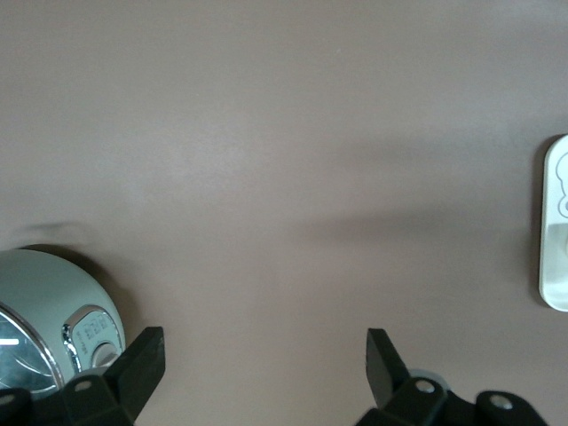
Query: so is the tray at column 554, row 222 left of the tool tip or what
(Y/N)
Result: N
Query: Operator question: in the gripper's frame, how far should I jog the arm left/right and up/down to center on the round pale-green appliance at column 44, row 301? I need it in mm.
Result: left 250 / down 46
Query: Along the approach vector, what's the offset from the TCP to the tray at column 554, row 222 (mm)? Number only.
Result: 259
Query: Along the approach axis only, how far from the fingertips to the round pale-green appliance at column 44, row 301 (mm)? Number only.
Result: 198
